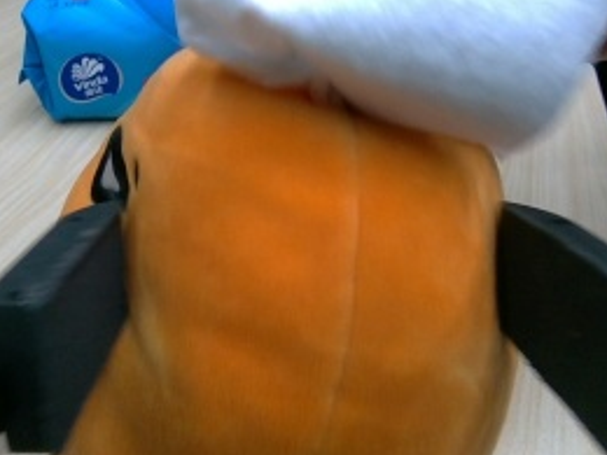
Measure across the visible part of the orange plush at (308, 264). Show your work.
True size ≈ 6.1 cm
Edges: (127, 264), (493, 264)
Size in pixels = 493 - 127 = 366 px
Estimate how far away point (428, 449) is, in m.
0.087
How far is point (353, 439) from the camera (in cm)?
8.4
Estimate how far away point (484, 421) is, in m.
0.082
